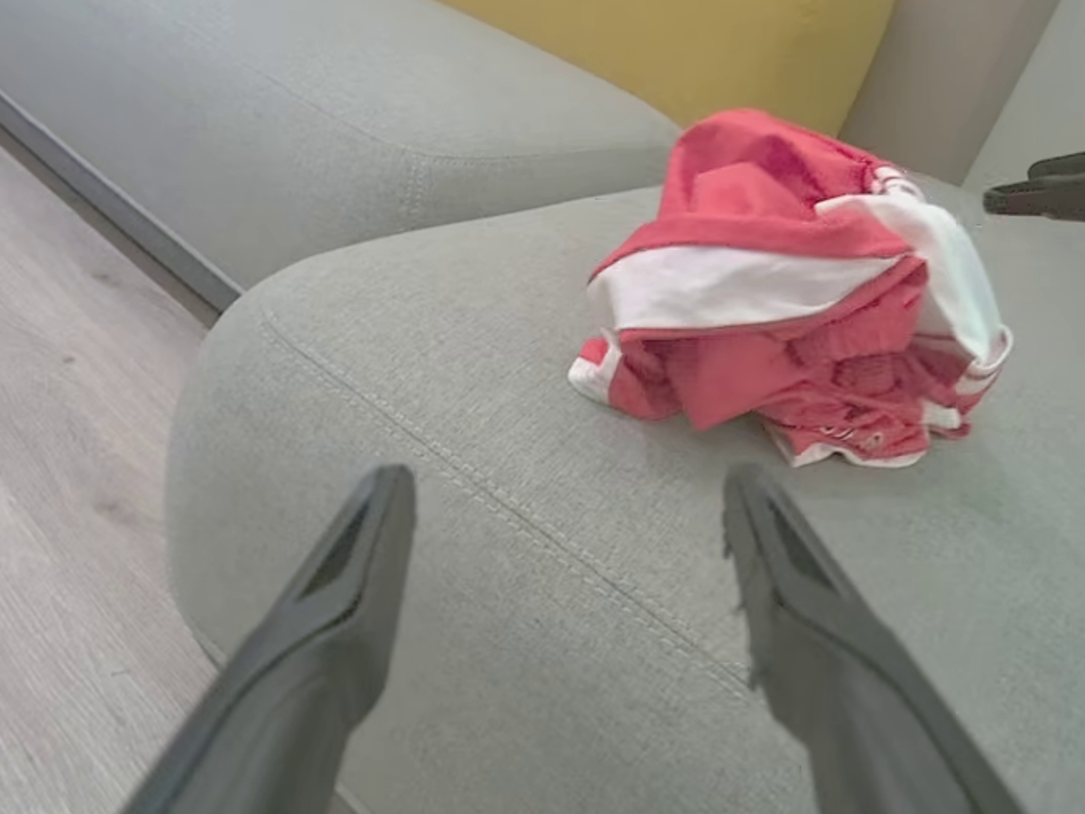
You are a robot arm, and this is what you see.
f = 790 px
The true width of the garment seen at [792, 299] is 177 mm.
The scene depth at the garment seen at [792, 299] is 317 mm.
